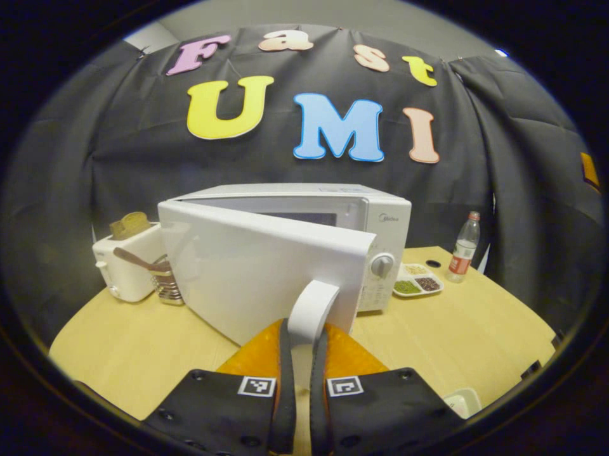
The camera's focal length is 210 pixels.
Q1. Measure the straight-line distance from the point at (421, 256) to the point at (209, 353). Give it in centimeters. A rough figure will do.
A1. Straight line: 76 cm.

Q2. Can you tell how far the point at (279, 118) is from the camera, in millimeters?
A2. That's 657 mm.

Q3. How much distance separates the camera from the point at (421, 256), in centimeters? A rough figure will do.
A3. Depth: 68 cm.

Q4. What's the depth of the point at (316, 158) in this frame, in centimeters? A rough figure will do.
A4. Approximately 73 cm.

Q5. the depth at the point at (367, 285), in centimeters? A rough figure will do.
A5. It's about 36 cm away.

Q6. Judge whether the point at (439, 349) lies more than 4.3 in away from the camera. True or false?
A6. true

